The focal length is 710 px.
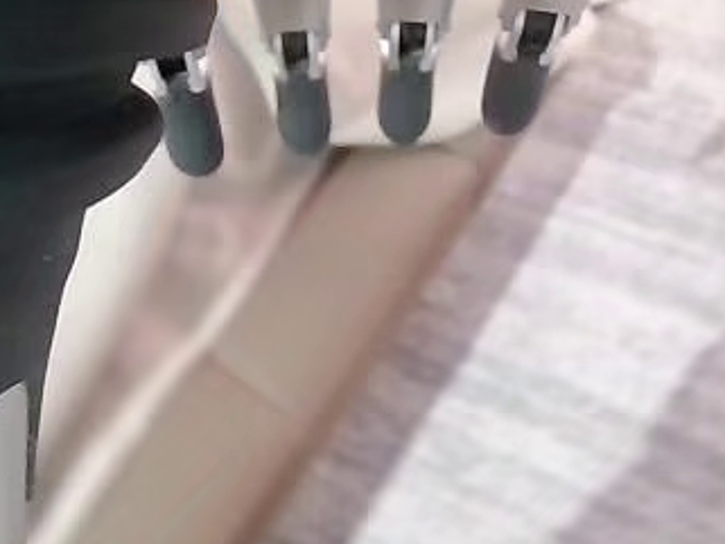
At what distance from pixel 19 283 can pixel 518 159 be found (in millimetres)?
771

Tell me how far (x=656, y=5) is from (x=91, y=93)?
93.6cm

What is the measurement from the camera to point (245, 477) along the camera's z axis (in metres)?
0.437

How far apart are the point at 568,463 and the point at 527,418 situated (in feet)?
0.172

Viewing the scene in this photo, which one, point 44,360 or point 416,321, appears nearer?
point 44,360

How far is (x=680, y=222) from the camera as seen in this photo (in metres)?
0.752

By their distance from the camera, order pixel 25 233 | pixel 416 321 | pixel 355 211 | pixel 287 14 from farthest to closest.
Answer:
pixel 416 321 > pixel 355 211 > pixel 287 14 > pixel 25 233

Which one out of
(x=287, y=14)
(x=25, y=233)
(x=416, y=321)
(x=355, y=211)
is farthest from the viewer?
(x=416, y=321)

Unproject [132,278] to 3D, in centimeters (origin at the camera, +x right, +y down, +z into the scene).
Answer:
(-12.2, 0.3, 37.3)

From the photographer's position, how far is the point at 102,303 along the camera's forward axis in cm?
36.0

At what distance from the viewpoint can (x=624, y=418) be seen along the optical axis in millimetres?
676

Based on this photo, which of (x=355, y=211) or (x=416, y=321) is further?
(x=416, y=321)

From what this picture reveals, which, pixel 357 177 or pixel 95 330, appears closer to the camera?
pixel 95 330

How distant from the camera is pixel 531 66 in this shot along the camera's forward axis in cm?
16.0

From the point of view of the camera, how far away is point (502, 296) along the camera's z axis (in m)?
0.730

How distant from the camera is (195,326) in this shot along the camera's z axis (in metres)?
0.434

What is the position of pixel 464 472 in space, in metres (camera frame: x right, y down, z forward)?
(0.093, 0.185, 0.666)

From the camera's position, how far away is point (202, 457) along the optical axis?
1.410 feet

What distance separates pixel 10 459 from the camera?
2.62 inches

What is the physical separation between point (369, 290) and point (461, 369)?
246mm

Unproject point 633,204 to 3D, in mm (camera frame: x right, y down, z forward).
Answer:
(283, -72, 763)

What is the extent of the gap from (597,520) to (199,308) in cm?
42.0

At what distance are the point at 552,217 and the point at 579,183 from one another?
52 millimetres
